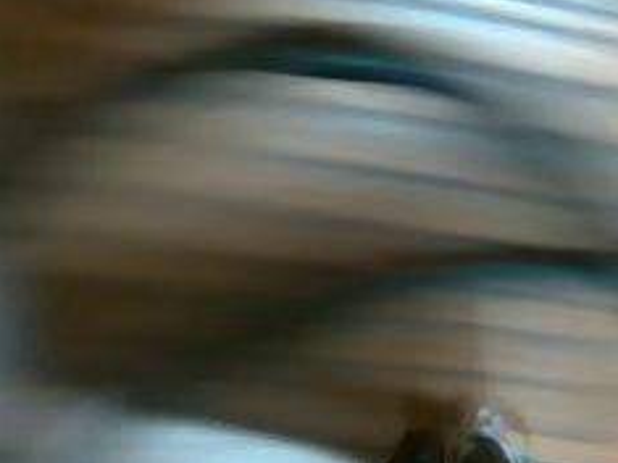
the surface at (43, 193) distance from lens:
8.4 cm
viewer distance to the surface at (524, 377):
9.9 cm
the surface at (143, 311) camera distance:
9.0 cm
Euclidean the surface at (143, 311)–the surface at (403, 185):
2.9 cm
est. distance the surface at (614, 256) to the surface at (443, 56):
3.2 cm
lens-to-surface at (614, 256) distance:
9.3 cm
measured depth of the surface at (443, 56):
8.1 cm
